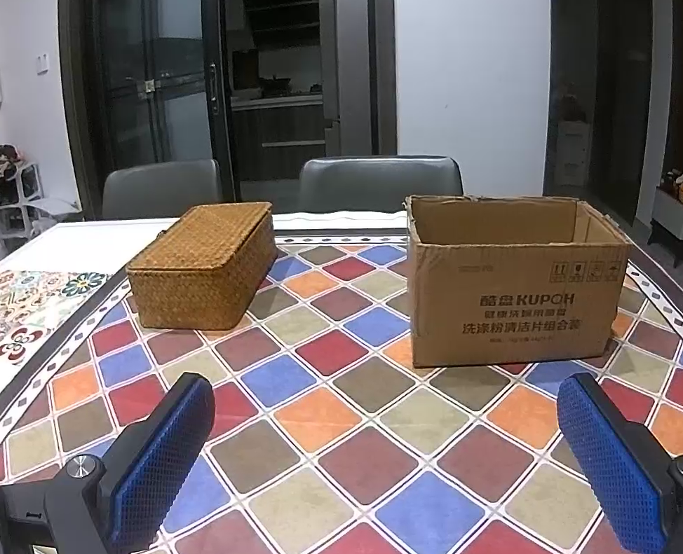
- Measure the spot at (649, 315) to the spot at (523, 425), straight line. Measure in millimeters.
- 295 mm
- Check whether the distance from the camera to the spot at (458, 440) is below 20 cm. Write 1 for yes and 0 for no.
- 0
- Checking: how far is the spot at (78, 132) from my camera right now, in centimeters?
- 171.1 cm or so.
